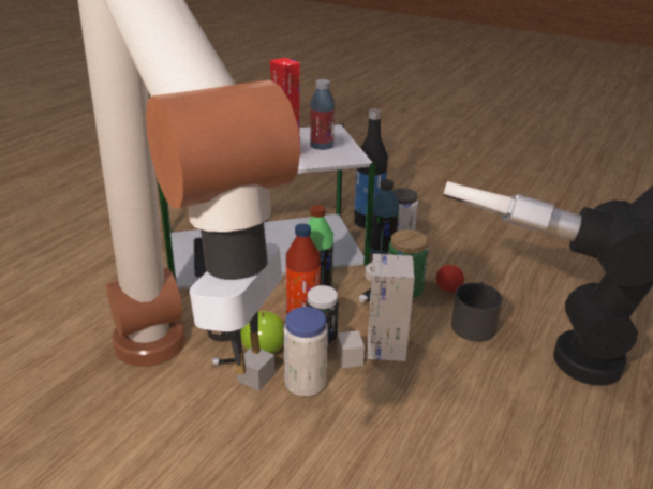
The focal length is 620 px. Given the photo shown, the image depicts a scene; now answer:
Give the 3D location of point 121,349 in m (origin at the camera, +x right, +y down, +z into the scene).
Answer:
(-0.363, 0.185, 1.116)

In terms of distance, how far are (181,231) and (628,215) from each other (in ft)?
3.37

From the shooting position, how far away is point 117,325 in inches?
43.81

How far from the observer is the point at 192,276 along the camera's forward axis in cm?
135.8

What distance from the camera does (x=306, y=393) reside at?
1058 mm

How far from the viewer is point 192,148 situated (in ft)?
1.61

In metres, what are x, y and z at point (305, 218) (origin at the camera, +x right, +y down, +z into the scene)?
(-0.055, -0.068, 1.591)

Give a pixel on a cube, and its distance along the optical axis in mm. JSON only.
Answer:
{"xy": [257, 369], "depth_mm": 1056}

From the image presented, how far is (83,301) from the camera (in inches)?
50.64

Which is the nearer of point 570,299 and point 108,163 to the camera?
point 108,163

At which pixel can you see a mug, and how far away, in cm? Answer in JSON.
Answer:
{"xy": [473, 319], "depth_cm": 117.1}

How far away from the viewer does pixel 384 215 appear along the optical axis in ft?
4.58

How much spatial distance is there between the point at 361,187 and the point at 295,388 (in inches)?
24.05

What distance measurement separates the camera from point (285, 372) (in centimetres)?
106.4

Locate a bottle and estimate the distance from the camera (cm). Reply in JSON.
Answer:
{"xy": [301, 268], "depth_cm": 117.0}

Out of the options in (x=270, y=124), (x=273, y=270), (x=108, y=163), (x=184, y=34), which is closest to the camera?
(x=270, y=124)

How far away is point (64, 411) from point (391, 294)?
1.875 ft

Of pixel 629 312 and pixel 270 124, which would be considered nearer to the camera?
pixel 270 124

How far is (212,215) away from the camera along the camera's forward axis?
1.776ft

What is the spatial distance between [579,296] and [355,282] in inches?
18.48
